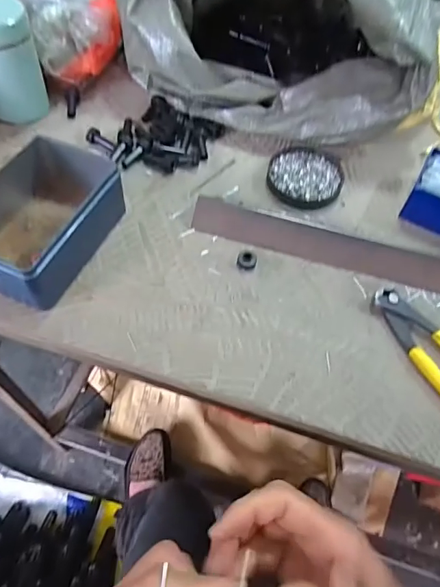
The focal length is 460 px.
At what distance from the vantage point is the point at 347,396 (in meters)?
0.392

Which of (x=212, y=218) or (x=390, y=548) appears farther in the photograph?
(x=390, y=548)

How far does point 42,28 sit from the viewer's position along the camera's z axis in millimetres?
547

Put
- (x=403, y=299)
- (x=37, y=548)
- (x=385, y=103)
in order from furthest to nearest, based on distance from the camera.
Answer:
1. (x=37, y=548)
2. (x=385, y=103)
3. (x=403, y=299)

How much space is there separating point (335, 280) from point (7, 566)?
0.828m

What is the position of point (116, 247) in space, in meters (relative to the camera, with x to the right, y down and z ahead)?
(-0.103, -0.046, 0.461)

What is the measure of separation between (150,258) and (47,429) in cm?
70.7

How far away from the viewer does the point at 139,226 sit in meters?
0.478

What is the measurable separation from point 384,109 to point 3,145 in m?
0.430

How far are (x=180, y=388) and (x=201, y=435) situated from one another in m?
0.672

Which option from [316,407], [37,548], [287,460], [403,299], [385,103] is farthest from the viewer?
[287,460]

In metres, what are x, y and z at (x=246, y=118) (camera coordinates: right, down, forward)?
(0.031, -0.205, 0.540)

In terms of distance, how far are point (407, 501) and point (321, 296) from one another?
0.912 metres

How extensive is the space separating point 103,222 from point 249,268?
0.149 m

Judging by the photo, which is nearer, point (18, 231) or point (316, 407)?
point (316, 407)

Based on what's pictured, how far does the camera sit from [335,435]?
14.65 inches

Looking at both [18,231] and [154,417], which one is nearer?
[18,231]

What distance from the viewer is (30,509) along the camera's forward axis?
3.463 feet

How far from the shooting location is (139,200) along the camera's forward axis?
49.9 cm

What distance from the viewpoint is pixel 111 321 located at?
41.5 centimetres

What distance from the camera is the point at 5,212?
46.7 centimetres

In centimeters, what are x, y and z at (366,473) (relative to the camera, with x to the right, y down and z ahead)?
(33.0, 40.6, 102.6)

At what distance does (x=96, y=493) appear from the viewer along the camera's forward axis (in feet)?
3.560
